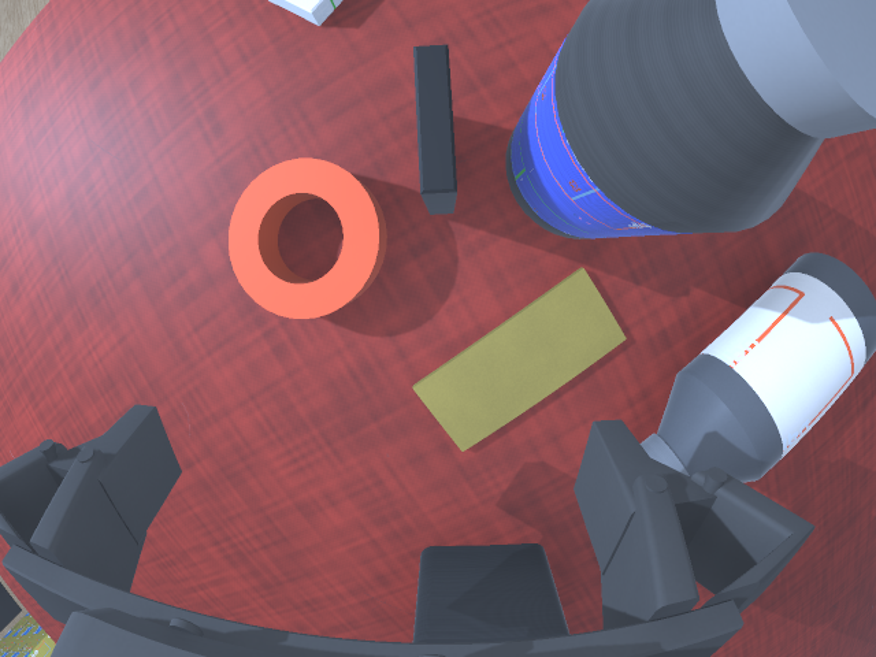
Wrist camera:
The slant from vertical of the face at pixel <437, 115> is 90°.
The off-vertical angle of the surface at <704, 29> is 30°.
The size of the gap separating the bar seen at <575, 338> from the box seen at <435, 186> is 0.04 m.
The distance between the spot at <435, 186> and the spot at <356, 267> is 0.05 m.
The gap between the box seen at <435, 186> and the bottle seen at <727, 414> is 0.10 m.
